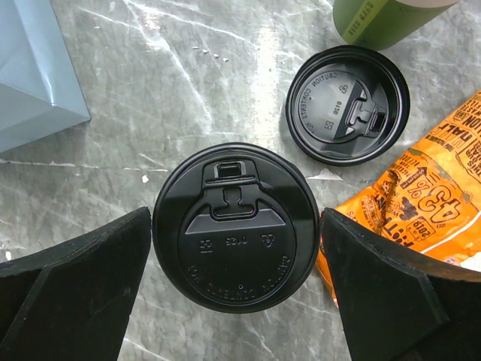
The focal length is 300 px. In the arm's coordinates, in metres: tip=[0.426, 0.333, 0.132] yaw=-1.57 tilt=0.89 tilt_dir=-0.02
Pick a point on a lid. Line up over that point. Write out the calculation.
Lid: at (236, 225)
Going straight down, the gripper lands at: (235, 215)
Error right in the picture ≈ 0.001 m
Error up in the picture ≈ -0.005 m
Picture right, in the arm's axes = (cos(yaw), sin(yaw)) = (cos(-1.57), sin(-1.57)) = (0.001, -1.000)
Picture up, in the arm's axes = (-sin(yaw), cos(yaw)) = (1.000, 0.001)
Move = error right × picture right + error up × picture up = 0.001 × (0.001, -1.000) + (-0.005) × (1.000, 0.001) = (-0.005, -0.001) m
Target = tip + move = (0.426, 0.333) + (-0.005, -0.001) = (0.421, 0.332) m
Length of the move = √((-0.005)² + (-0.001)²) = 0.005 m
Already lined up (within 0.02 m)? 0.005 < 0.02, so yes
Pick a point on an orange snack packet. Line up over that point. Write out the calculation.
Orange snack packet: at (423, 204)
Going straight down, the gripper lands at: (235, 215)
Error right in the picture ≈ 0.140 m
Error up in the picture ≈ -0.001 m
Picture right, in the arm's axes = (cos(yaw), sin(yaw)) = (cos(-1.57), sin(-1.57)) = (0.001, -1.000)
Picture up, in the arm's axes = (-sin(yaw), cos(yaw)) = (1.000, 0.001)
Move = error right × picture right + error up × picture up = 0.140 × (0.001, -1.000) + (-0.001) × (1.000, 0.001) = (-0.001, -0.140) m
Target = tip + move = (0.426, 0.333) + (-0.001, -0.140) = (0.425, 0.193) m
Length of the move = √((-0.001)² + (-0.140)²) = 0.140 m
Already lined up (within 0.02 m)? 0.140 ≥ 0.02, so no
